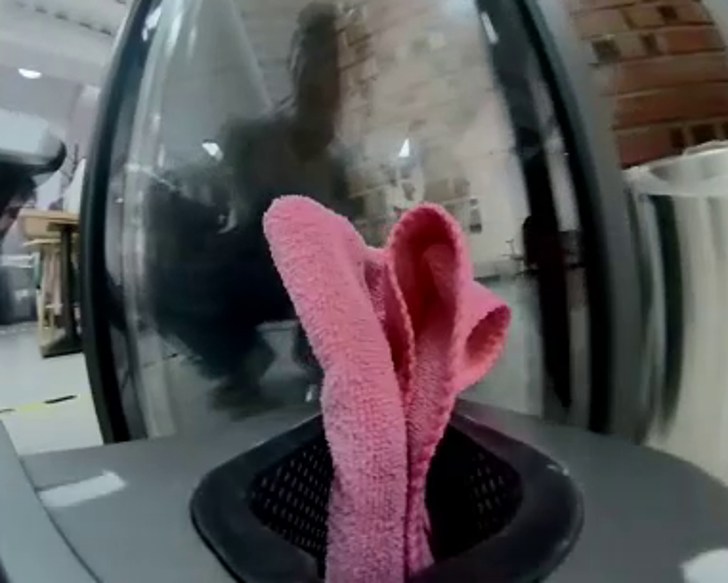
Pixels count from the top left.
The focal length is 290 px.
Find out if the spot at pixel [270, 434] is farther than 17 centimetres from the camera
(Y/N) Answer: N.
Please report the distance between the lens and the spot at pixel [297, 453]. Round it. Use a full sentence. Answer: Looking through the camera, the spot at pixel [297, 453] is about 8 centimetres away.
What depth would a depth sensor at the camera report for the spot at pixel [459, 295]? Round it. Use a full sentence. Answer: The spot at pixel [459, 295] lies at roughly 9 centimetres from the camera.
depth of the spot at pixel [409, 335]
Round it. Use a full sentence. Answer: From the viewpoint of this photo, the spot at pixel [409, 335] is 9 centimetres away.
